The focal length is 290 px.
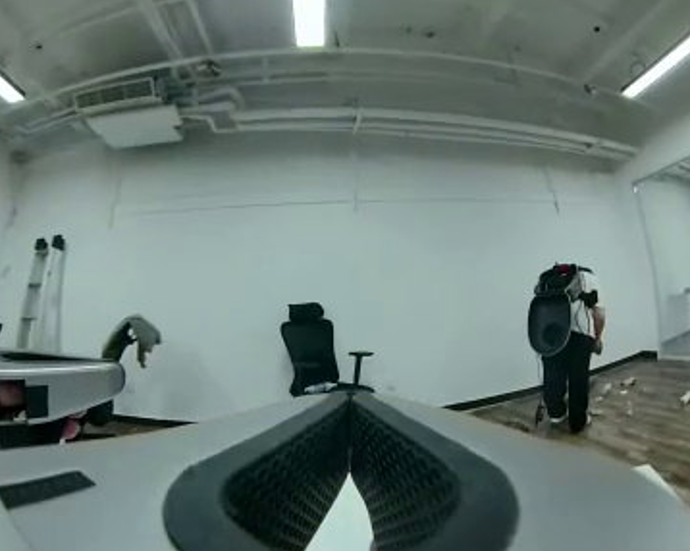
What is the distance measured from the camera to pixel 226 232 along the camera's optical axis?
8.455ft

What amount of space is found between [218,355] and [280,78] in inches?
100.36

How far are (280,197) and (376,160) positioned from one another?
103.6 cm

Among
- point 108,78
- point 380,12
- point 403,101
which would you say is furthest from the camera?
point 403,101

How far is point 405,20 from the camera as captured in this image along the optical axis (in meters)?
2.118

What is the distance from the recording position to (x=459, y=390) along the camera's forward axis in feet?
8.597

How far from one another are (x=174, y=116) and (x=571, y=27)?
13.288 ft

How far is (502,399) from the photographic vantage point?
103.36 inches

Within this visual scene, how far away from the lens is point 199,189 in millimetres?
2597

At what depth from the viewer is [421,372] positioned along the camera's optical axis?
8.544 ft

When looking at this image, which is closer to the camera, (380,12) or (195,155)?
(380,12)

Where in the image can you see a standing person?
(565, 340)

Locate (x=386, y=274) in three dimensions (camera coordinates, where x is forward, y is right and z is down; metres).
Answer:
(2.663, 0.382, -0.005)

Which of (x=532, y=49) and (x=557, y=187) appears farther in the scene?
(x=557, y=187)

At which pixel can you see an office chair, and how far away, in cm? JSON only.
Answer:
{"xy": [317, 347], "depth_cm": 238.4}

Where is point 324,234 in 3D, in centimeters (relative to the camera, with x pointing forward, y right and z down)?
(265.5, -18.8, -38.0)

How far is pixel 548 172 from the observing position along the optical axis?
2.956 m

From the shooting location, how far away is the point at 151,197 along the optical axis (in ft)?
8.356

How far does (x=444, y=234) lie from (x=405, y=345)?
3.747 feet
